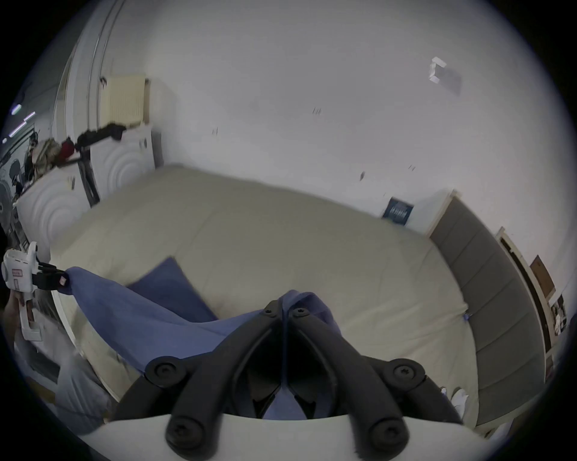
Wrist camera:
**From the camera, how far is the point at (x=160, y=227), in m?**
0.570 m

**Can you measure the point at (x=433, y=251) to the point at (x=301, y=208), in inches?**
30.4 in

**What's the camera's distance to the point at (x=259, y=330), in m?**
0.074 m

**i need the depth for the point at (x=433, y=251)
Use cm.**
70.3 cm

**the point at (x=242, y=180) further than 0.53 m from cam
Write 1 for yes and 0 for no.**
1

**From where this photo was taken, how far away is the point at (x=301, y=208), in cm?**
84.9 cm

